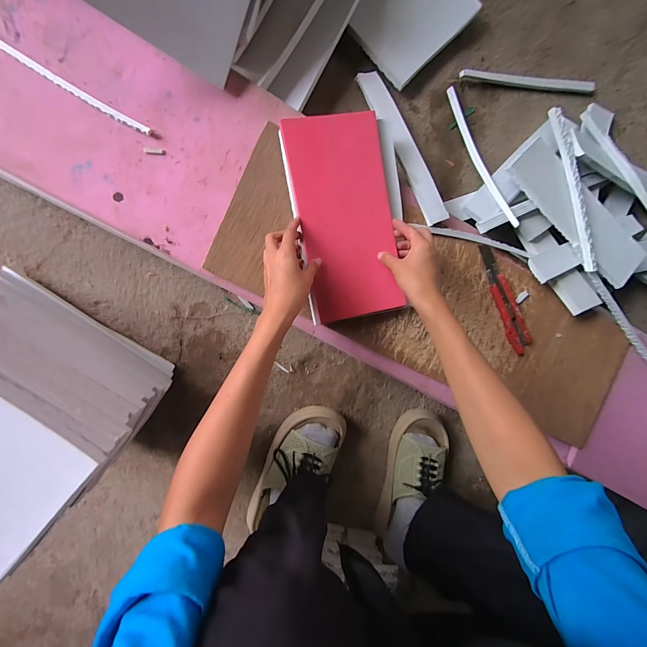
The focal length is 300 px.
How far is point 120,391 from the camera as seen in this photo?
1.131 ft

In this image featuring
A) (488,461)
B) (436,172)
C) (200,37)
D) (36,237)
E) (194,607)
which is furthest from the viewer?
(436,172)

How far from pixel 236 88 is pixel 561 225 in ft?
1.825

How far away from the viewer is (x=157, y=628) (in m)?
0.184

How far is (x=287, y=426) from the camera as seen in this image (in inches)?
20.40

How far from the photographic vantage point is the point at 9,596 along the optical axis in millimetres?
485

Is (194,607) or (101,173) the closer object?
(194,607)

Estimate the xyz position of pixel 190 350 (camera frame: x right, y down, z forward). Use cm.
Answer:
(-22.0, 4.5, 50.4)

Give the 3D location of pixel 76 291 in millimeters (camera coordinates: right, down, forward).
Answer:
(-379, -49, 467)

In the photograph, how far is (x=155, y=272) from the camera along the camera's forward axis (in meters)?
0.484

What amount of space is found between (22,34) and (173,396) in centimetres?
51.9

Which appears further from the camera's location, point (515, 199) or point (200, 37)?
point (515, 199)

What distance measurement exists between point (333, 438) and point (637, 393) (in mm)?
558

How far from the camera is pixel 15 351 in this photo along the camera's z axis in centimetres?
29.8

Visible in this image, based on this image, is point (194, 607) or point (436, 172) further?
point (436, 172)

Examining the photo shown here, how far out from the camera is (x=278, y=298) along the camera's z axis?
34.7 cm

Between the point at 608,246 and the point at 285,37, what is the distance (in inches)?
23.49

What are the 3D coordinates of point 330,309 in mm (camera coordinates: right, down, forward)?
(10, -20, 432)

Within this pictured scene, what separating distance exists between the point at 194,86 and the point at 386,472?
0.683m

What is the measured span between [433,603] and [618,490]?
0.445 meters

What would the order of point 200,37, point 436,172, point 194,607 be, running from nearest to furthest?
point 194,607 → point 200,37 → point 436,172

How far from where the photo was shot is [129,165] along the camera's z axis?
417 mm

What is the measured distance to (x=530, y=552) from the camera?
0.244m
